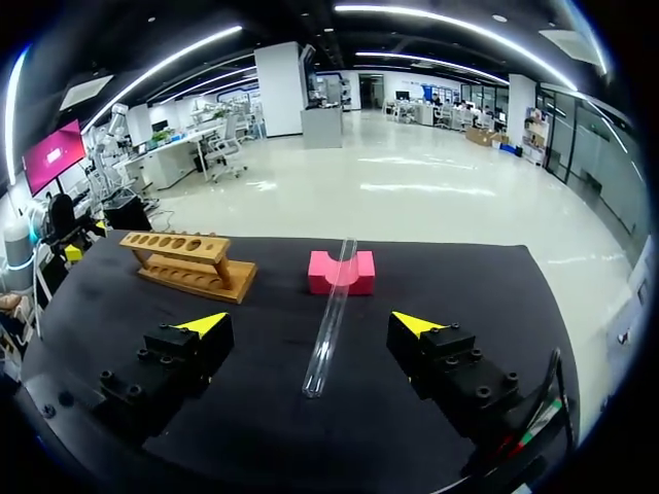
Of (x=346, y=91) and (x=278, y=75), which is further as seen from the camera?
(x=346, y=91)

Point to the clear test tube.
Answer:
(332, 314)

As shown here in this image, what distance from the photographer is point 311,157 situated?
3.233 m

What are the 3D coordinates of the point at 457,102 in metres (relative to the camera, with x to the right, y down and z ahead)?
(4.456, -4.337, 4.740)

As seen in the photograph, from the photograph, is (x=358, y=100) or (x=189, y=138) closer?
(x=189, y=138)

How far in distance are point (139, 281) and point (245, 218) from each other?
1734 mm

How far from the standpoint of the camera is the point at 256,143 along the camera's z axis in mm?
4496

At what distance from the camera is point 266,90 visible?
406.7cm

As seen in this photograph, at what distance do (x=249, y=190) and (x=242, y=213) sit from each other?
53.1 centimetres

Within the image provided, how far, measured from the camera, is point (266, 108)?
4.339 meters

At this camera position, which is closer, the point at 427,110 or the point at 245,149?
the point at 245,149

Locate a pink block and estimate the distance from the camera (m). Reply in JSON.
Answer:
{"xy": [346, 274], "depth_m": 0.269}

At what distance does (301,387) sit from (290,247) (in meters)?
0.220

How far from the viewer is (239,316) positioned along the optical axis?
252 mm

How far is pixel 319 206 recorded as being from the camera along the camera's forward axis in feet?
6.757

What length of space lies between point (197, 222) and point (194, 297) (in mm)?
2042

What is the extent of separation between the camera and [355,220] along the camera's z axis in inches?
71.92

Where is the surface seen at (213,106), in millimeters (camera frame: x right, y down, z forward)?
(-2204, -2871, 3661)

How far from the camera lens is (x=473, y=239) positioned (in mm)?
1514
